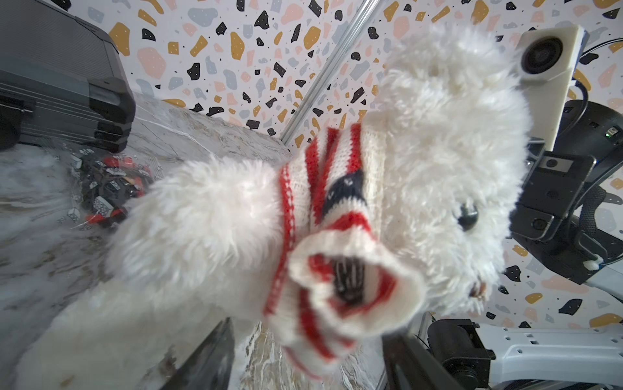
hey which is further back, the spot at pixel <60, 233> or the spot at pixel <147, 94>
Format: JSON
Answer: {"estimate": "spot at pixel <147, 94>"}
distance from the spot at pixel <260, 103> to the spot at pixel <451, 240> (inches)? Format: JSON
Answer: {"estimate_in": 30.5}
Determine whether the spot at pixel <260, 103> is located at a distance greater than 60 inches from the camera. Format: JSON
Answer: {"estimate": false}
